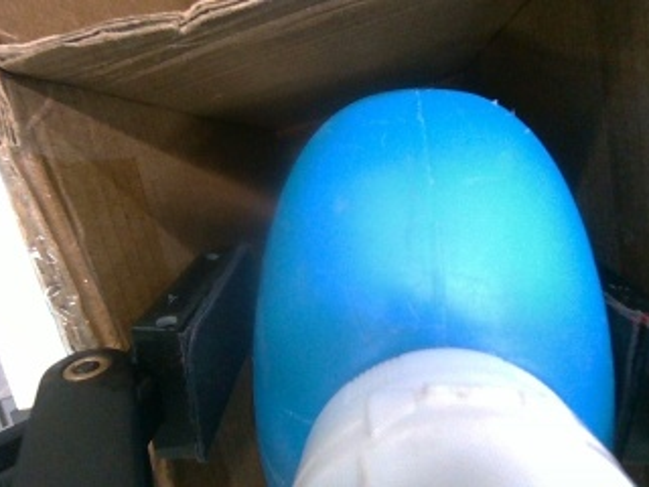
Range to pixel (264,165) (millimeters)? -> Around 171 mm.
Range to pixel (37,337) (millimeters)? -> Around 279 mm.
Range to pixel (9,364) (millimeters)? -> Around 289 mm.
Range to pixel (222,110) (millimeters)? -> Around 118 mm.
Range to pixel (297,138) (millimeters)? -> Around 200 mm.
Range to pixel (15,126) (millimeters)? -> Around 65 mm.
